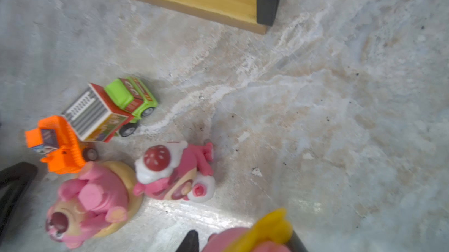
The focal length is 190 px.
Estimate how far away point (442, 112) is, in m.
0.141
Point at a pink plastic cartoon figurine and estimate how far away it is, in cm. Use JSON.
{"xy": [174, 170], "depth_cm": 10.2}
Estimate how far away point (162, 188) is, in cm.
10.3
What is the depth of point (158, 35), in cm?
16.1
